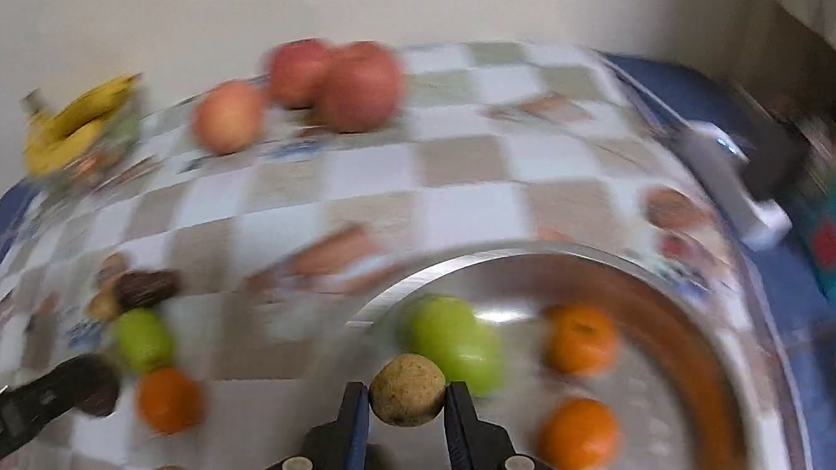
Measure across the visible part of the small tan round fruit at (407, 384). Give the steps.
Real size ≈ 2.4 cm
Opposite edges: (401, 426), (413, 353)
Size in pixels = √((413 - 401)² + (426 - 353)²) = 74 px
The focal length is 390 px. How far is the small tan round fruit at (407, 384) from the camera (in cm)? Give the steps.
Distance from the camera = focal length × real size / size in pixels = 390 × 2.4 / 74 = 12.6 cm
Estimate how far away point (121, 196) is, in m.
0.32
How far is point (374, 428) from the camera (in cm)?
18.5
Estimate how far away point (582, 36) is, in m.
0.35
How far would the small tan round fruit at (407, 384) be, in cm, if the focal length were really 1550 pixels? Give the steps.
Distance from the camera = focal length × real size / size in pixels = 1550 × 2.4 / 74 = 50.3 cm
